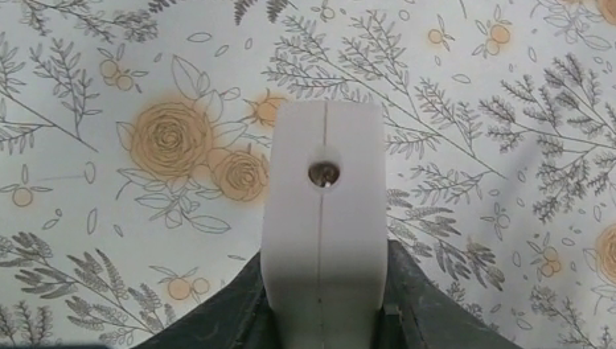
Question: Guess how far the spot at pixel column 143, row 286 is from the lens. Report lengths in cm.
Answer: 29.5 centimeters

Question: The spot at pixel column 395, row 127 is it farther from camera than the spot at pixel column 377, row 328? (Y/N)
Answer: Y

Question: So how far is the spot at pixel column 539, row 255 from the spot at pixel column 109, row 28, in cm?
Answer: 27.5 centimeters

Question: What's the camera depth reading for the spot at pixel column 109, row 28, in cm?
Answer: 30.3 centimeters

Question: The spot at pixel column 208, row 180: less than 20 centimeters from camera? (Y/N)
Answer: N

